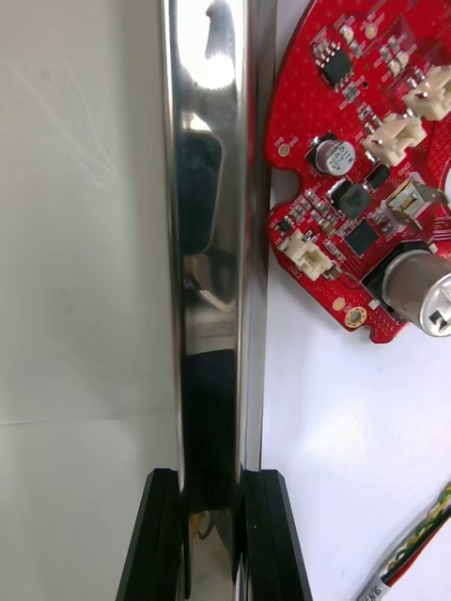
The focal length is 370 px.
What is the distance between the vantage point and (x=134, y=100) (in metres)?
0.085

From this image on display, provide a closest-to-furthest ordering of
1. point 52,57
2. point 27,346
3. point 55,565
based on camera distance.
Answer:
1. point 52,57
2. point 27,346
3. point 55,565

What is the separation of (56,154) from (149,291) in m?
0.039

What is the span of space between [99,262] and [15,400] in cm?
4.9

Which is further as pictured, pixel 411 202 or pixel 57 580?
pixel 57 580

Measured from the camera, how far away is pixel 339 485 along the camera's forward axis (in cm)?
12.8

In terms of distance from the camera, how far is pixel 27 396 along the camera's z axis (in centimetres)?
10.6

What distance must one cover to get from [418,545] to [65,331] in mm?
154

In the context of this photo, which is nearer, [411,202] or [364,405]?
[411,202]

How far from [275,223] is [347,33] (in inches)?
1.62

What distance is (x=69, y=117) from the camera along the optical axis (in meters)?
0.083

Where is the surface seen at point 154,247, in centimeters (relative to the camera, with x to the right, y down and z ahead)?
(-1.6, -1.3, 9.5)

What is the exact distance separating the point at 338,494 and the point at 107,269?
0.110 meters

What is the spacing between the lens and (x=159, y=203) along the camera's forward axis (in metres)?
0.091

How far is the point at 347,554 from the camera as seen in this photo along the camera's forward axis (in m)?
0.140

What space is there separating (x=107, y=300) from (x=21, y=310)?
23mm

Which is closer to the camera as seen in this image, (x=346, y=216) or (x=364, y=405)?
(x=346, y=216)

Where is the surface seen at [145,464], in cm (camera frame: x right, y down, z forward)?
(-2.3, 5.2, 11.7)

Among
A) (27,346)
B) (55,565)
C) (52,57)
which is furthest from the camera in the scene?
(55,565)

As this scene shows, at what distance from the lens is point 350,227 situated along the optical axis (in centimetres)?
9.1

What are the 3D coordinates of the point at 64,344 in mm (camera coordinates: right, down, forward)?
(-42, 12, 101)

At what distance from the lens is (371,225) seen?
9.2 centimetres

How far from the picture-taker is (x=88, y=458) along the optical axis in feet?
0.376
